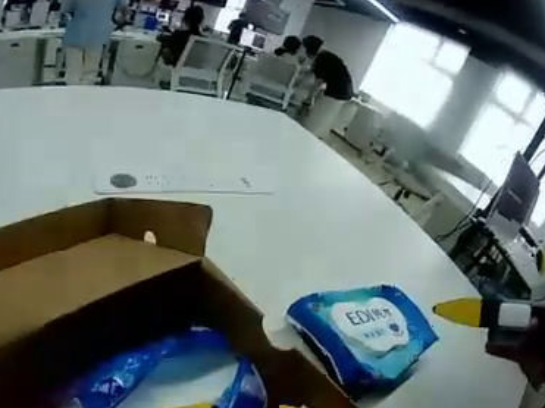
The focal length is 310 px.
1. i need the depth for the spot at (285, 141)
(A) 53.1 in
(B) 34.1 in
B
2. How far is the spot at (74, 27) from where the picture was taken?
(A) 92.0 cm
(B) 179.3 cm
B
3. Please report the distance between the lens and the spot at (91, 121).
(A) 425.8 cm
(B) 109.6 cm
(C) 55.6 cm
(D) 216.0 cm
C
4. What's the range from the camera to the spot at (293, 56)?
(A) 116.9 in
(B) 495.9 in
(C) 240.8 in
A
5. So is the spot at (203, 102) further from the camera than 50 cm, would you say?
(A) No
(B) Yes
B
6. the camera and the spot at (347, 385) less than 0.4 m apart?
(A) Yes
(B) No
A
